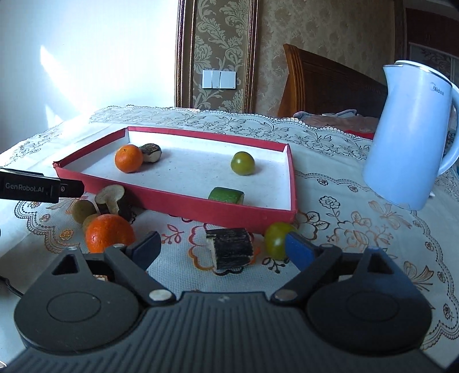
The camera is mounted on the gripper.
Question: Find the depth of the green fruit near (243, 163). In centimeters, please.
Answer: 29.1 cm.

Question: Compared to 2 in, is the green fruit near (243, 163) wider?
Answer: No.

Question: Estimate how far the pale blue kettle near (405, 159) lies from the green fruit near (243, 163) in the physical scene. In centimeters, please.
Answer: 25.9 cm.

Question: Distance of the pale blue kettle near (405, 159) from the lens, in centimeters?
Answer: 23.9 cm.

